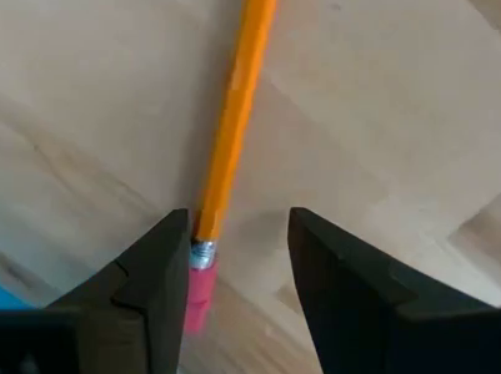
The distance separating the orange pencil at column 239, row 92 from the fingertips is 4 cm.
